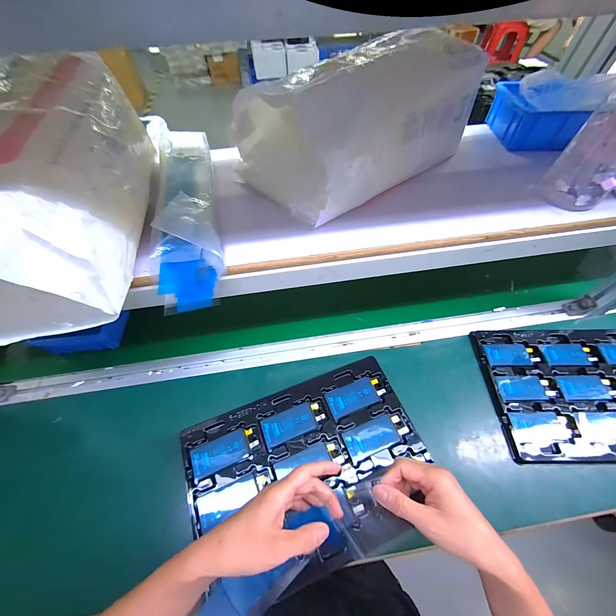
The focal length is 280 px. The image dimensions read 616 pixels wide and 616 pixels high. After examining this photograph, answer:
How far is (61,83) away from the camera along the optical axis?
0.327m

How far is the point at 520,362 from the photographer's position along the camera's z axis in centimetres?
50.8

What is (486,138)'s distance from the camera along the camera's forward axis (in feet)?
1.664

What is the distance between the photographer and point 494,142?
497 mm

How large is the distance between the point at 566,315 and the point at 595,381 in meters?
0.138

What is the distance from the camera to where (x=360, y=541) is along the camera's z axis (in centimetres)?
35.3

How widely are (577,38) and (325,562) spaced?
3.109 feet

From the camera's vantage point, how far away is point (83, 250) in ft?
0.870

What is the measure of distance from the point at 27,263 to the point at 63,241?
0.034 m

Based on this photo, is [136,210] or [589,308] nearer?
[136,210]

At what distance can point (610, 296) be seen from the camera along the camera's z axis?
51.7 cm

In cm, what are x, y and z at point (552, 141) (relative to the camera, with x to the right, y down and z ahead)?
(41.7, -28.4, 47.1)

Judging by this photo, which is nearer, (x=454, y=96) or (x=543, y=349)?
(x=454, y=96)

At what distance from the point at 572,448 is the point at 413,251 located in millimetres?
399

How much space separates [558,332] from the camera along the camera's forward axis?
54.0 cm

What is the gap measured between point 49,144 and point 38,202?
82 mm

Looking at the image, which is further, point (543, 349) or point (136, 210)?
point (543, 349)

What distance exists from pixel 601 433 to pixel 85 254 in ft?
2.442

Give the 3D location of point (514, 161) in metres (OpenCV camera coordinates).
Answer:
(0.350, -0.247, 0.468)

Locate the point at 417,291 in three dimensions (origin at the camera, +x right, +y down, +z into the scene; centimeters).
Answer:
(29.0, -4.3, 73.4)

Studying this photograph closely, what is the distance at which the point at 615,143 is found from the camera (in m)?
0.327

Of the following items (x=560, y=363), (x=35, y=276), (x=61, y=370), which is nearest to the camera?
(x=35, y=276)

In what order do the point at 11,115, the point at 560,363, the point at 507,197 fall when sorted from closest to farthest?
1. the point at 11,115
2. the point at 507,197
3. the point at 560,363
